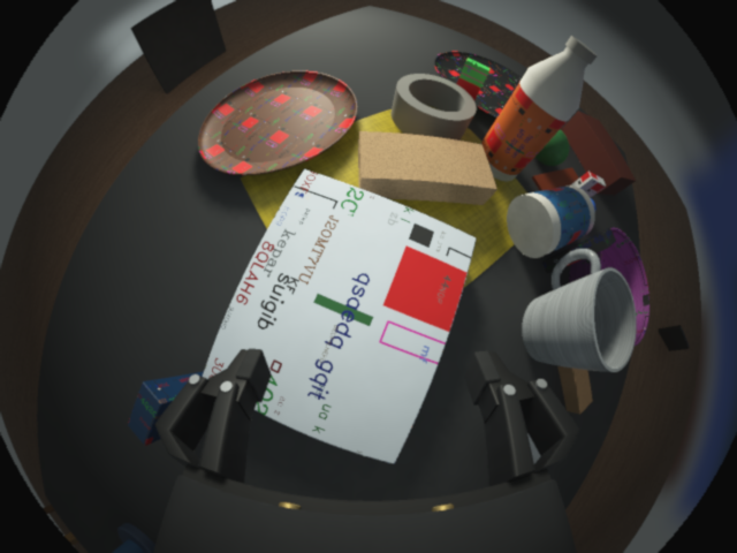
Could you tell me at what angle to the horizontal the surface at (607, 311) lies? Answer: About 87 degrees.
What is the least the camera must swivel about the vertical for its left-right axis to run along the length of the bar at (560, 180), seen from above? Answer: About 23 degrees.
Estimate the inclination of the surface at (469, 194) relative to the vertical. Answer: About 0 degrees.
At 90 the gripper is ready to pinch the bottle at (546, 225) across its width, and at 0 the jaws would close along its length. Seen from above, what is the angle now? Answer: About 20 degrees.
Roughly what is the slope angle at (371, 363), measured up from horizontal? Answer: About 0 degrees.
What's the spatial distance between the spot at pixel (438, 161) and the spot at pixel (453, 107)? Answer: About 5.5 inches.
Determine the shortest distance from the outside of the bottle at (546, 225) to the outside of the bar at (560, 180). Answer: About 0.8 inches.
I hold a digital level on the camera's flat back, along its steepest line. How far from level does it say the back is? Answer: About 15 degrees.
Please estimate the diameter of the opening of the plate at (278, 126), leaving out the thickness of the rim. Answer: About 8.5 inches.
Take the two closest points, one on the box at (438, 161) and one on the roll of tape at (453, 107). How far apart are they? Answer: About 0.8 inches.
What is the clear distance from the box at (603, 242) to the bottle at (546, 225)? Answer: About 0.2 inches.
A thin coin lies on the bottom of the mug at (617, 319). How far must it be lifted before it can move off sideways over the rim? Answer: About 3.9 inches.
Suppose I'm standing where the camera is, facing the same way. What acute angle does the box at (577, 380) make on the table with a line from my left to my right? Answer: About 70 degrees.
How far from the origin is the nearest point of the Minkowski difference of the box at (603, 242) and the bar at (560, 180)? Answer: About 3.7 inches.
